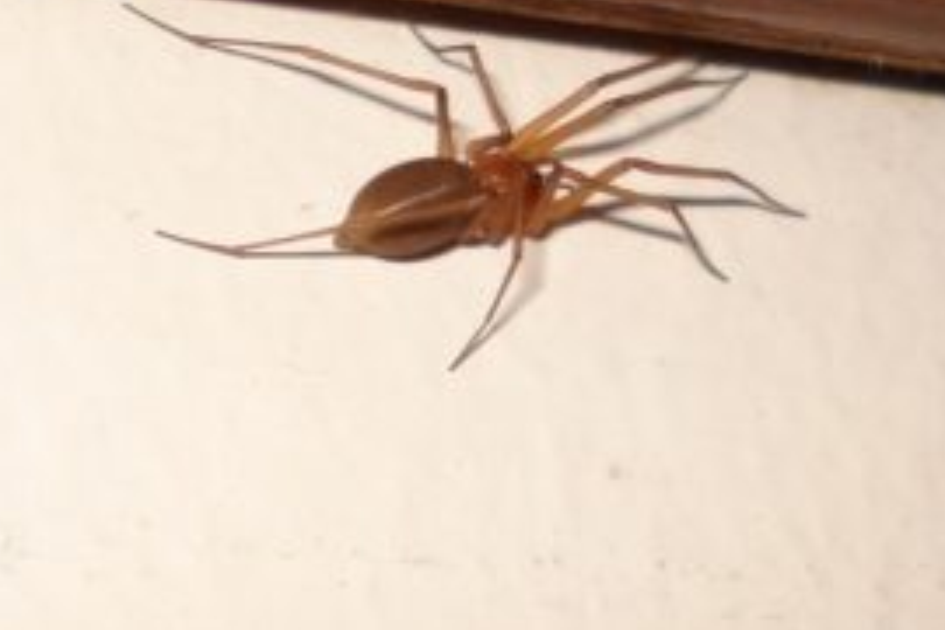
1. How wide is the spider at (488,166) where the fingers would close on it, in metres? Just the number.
0.015
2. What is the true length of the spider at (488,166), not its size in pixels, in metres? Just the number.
0.030
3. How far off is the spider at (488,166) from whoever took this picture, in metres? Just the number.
0.105
